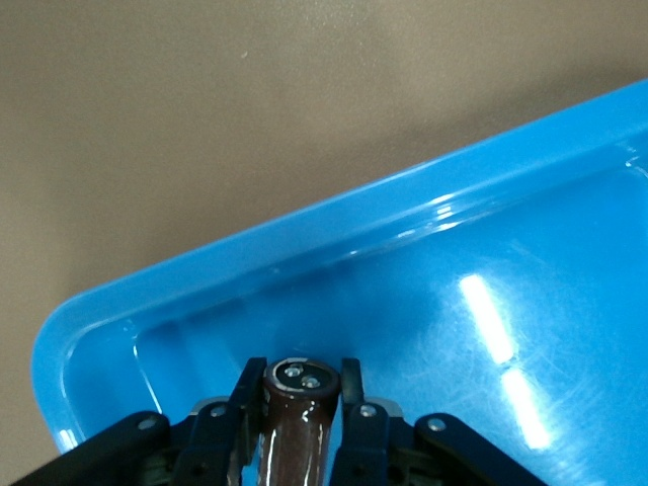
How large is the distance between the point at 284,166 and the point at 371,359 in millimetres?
84

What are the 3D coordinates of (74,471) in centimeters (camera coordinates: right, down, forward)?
(-5.9, 5.2, 9.1)

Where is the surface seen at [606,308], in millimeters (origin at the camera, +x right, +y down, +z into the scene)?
(104, 23, 145)

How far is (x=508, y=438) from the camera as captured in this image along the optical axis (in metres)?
0.157

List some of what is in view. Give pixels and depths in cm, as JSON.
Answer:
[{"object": "capacitor", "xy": [296, 426], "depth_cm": 13.4}]

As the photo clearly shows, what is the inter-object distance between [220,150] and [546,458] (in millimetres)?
180

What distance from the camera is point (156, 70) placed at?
0.154 metres

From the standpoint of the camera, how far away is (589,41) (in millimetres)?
135

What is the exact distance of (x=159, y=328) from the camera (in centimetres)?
16.5

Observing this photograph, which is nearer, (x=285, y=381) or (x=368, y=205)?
(x=368, y=205)

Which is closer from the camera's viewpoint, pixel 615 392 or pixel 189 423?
pixel 189 423

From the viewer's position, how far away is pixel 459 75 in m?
0.141

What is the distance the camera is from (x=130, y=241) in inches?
6.52

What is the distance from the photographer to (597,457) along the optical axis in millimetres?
154

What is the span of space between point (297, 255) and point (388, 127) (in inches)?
2.42

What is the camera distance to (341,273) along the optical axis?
154mm

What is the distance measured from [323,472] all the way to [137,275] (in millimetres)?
97
